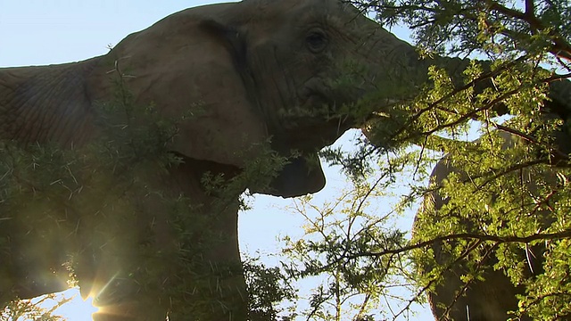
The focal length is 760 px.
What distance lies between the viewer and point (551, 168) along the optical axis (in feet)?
11.5

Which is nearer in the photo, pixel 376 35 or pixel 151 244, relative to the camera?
pixel 151 244

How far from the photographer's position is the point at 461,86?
132 inches

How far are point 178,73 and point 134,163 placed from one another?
26.7 inches

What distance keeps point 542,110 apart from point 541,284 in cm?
82

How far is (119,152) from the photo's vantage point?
2629mm

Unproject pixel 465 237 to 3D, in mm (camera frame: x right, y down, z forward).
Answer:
(817, 351, 3447)

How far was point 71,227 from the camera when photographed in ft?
8.62

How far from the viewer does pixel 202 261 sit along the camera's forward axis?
2707 mm

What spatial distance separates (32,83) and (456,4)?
192 centimetres

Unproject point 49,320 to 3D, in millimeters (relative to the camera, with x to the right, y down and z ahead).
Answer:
(-1361, 924, 4375)

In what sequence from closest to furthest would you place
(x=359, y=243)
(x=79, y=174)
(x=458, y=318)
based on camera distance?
(x=79, y=174)
(x=359, y=243)
(x=458, y=318)

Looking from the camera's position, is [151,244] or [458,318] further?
[458,318]

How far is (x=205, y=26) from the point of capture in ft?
11.3

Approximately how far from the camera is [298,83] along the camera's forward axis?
3326 millimetres

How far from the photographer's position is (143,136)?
2.65 metres

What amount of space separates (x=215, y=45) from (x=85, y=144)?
2.39 feet

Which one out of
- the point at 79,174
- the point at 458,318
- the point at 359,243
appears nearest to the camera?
the point at 79,174

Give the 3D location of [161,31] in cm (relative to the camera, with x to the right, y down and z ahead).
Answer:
(-56, -58, 341)

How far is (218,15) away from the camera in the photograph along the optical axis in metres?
3.49

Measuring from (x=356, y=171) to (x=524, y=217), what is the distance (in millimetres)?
1018

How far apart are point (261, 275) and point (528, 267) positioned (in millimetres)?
2012

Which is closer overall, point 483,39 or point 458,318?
point 483,39
